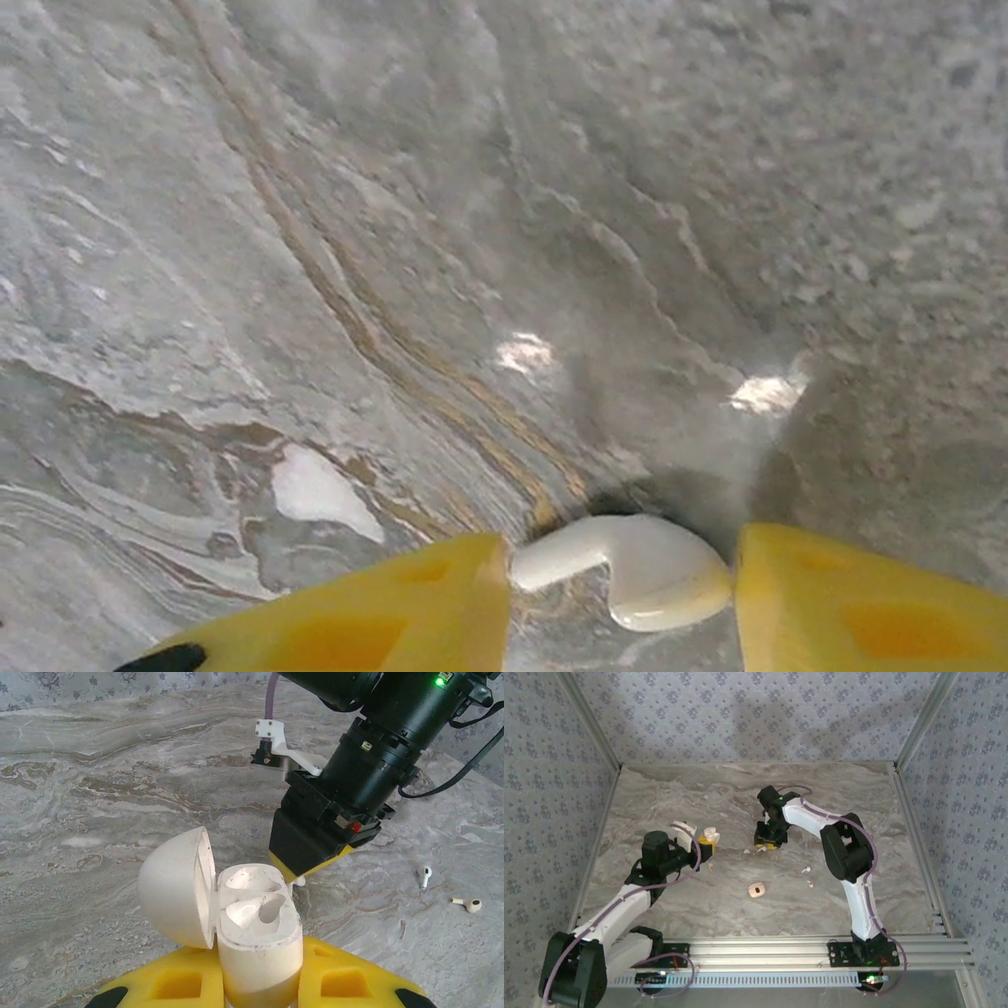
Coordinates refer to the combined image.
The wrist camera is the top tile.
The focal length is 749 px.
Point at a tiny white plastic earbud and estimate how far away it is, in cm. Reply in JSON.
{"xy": [630, 567], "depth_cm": 9.7}
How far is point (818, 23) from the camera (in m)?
0.068
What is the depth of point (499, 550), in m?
0.089
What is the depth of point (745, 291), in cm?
8.2
